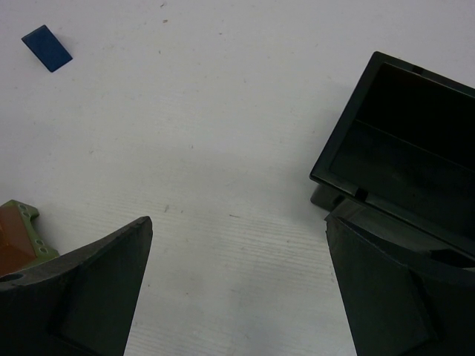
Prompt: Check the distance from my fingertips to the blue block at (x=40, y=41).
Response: About 329 millimetres

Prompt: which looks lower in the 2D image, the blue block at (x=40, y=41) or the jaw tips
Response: The jaw tips

